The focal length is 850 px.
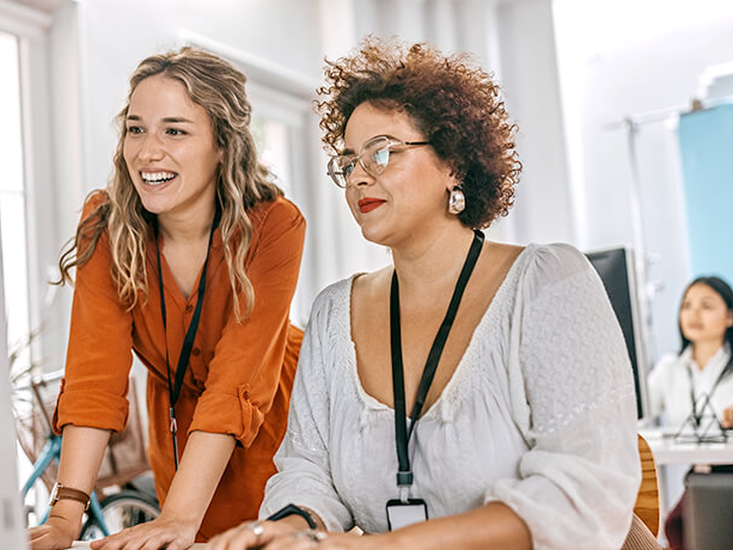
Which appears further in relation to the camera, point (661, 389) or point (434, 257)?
point (661, 389)

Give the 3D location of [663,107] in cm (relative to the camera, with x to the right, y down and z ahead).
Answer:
(209, -118, 595)

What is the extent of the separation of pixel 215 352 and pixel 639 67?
5.21 meters

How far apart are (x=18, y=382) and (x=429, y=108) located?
2212 mm

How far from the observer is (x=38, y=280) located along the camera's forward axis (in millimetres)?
3276

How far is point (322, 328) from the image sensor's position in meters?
1.52

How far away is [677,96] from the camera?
591 cm

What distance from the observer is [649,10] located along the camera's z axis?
5977mm

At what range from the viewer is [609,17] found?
608 cm

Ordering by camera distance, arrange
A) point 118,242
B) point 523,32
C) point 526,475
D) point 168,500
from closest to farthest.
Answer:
1. point 526,475
2. point 168,500
3. point 118,242
4. point 523,32

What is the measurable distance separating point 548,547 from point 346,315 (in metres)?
0.58

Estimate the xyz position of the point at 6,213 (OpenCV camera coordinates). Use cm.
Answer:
(-136, -23, 323)

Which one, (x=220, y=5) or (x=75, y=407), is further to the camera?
(x=220, y=5)

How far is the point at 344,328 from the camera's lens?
1.49m

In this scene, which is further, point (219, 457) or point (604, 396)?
point (219, 457)

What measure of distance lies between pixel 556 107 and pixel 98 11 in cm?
329

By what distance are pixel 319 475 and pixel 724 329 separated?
3.40 m

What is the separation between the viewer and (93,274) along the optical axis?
5.51ft

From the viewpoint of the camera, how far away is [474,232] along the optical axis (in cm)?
150

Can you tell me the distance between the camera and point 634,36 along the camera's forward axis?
608 centimetres

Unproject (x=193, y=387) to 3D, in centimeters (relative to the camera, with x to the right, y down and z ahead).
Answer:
(-35, 23, 174)

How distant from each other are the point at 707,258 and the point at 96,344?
4610mm

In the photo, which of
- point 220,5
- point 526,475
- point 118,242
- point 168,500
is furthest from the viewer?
point 220,5
